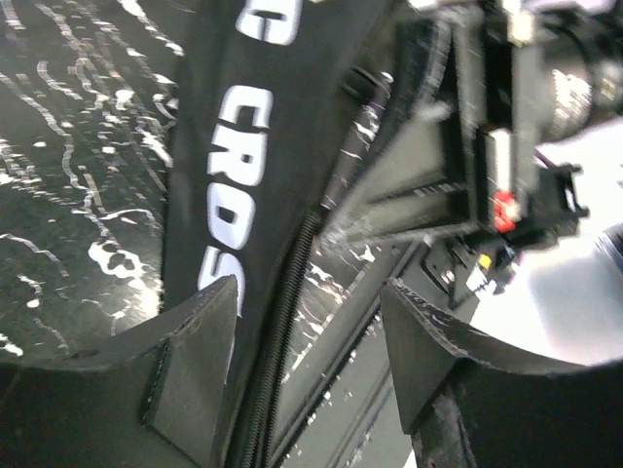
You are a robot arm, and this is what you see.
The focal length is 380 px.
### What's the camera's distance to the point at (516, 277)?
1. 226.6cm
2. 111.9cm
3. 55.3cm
3

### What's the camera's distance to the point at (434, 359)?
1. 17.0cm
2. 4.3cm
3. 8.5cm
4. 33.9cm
3

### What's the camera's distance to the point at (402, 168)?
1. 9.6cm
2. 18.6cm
2

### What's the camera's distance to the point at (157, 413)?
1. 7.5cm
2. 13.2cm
1

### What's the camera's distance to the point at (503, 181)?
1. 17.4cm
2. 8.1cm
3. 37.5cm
1

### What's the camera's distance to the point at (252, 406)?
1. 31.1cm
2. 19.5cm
2

